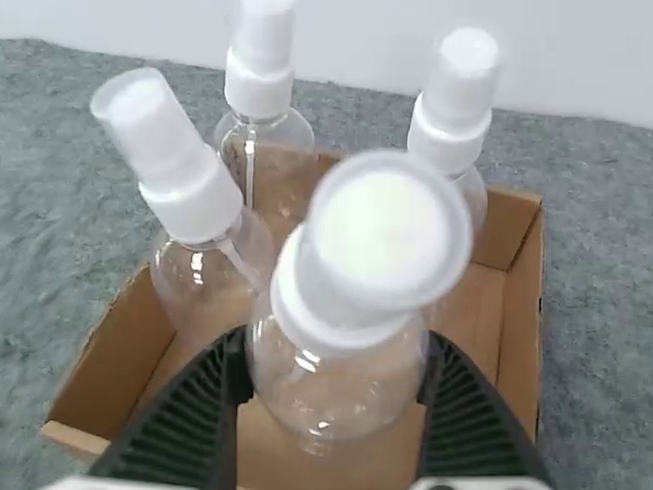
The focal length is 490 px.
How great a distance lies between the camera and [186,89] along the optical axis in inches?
14.27

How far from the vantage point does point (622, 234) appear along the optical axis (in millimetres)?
281

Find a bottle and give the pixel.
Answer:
(342, 320)

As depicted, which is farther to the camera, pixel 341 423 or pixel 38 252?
pixel 38 252

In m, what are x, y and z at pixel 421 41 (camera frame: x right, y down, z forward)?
(0.065, -0.137, 0.329)

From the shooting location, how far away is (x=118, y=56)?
15.24 inches

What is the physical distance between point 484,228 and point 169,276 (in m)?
0.158

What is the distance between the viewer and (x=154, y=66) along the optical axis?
1.243ft

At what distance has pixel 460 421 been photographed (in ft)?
0.313

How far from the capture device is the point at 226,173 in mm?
132

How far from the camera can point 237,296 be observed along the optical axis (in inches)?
6.15

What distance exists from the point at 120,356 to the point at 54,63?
28.8cm

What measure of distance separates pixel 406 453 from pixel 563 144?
0.237 meters

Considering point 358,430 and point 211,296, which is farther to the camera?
point 211,296

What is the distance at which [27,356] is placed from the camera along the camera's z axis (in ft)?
0.761

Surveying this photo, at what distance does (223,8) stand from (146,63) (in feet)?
0.269

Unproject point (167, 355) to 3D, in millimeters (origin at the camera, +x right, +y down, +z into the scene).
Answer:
(-74, 51, 230)

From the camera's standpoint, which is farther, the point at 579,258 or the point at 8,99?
the point at 8,99
